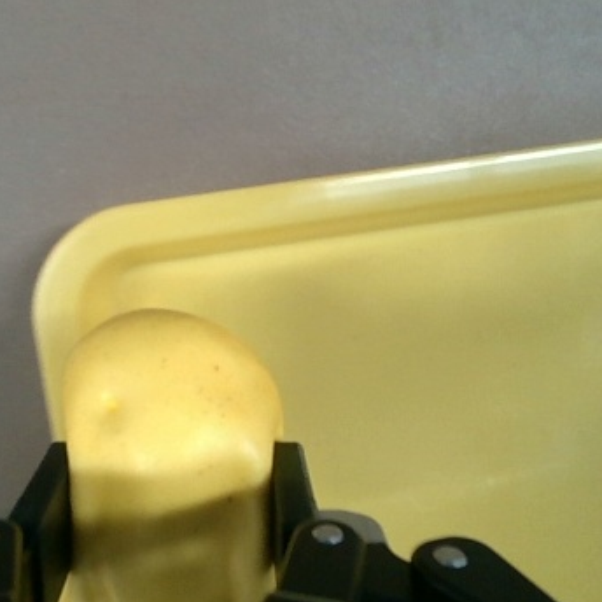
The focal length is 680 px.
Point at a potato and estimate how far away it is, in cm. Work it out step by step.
Position in the image: (167, 476)
Endpoints: (70, 486), (269, 490)
Size in the image = √((269 − 70)² + (490 − 486)²) = 199 px
True size ≈ 4.1 cm
Depth = focal length × true size ÷ size in the image = 680 × 4.1 ÷ 199 = 14.0 cm
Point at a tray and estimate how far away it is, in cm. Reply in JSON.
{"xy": [492, 349], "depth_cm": 26.7}
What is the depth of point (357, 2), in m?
0.255
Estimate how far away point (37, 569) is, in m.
0.123
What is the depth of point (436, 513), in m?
0.271
